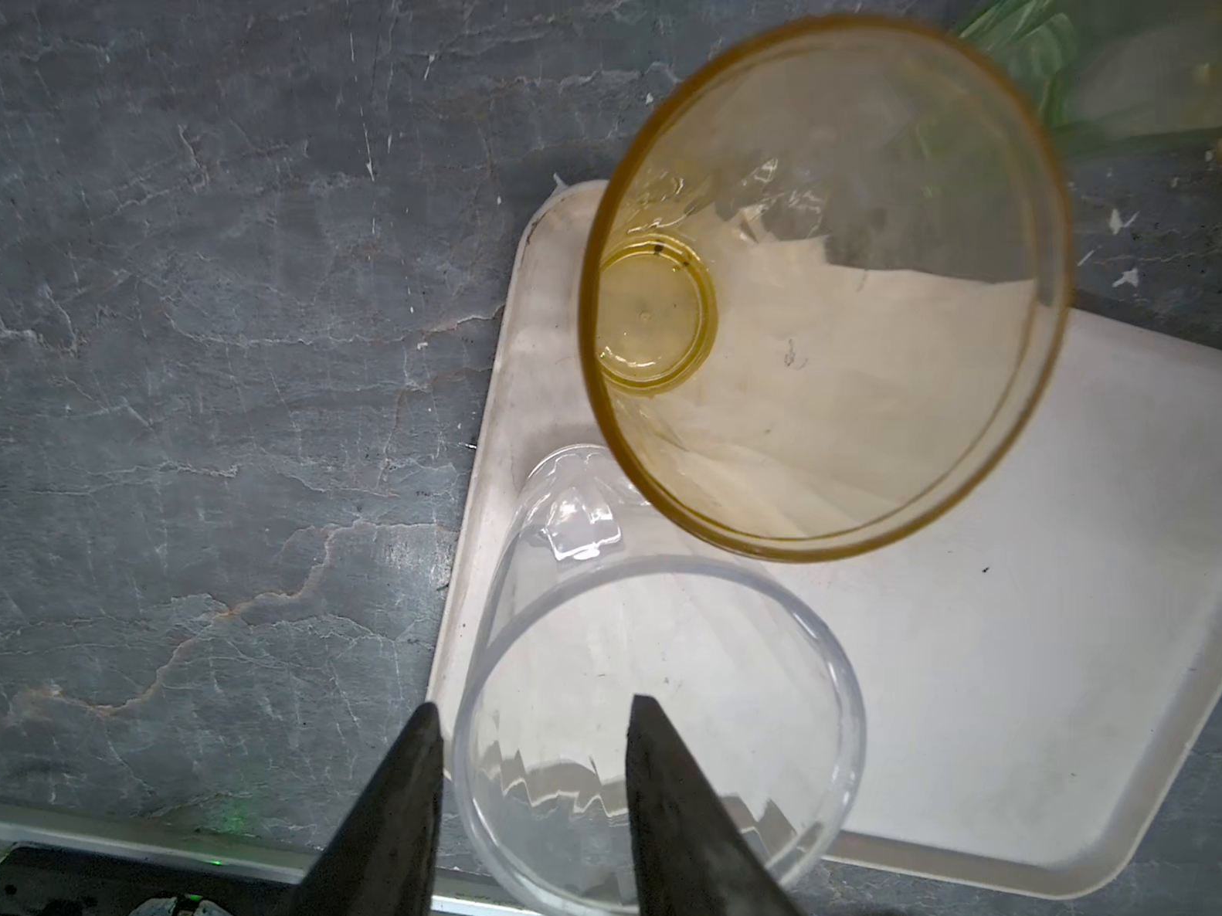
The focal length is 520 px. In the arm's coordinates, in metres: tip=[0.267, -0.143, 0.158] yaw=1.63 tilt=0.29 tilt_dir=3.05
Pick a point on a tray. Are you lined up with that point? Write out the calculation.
Tray: at (1043, 632)
Spot straight below the gripper: (521, 502)
Offset right in the picture ≈ 0.260 m
Offset up in the picture ≈ -0.069 m
Picture right, in the arm's axes = (cos(yaw), sin(yaw)) = (cos(1.63), sin(1.63)) = (-0.059, 0.998)
Picture up, in the arm's axes = (-sin(yaw), cos(yaw)) = (-0.998, -0.059)
Move = offset right * picture right + offset up * picture up = 0.260 * (-0.059, 0.998) + (-0.069) * (-0.998, -0.059) = (0.054, 0.264) m
Target = tip + move = (0.267, -0.143) + (0.054, 0.264) = (0.321, 0.121) m
Length of the move = sqrt(0.054^2 + 0.264^2) = 0.269 m
Lined up (within 0.02 m)? 0.269 >= 0.02, so no
